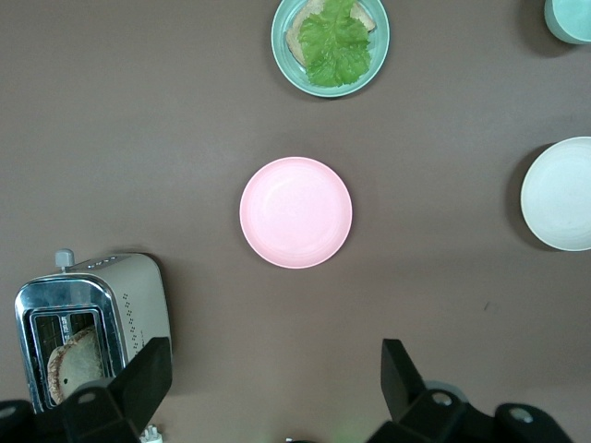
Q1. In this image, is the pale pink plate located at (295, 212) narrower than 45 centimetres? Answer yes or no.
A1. yes

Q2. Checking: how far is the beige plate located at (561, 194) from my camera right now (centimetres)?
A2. Approximately 61.6 centimetres.

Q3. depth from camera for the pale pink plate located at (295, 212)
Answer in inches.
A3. Around 25.9 inches.

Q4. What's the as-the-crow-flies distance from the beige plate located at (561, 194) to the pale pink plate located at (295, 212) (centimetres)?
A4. Close to 46.5 centimetres.

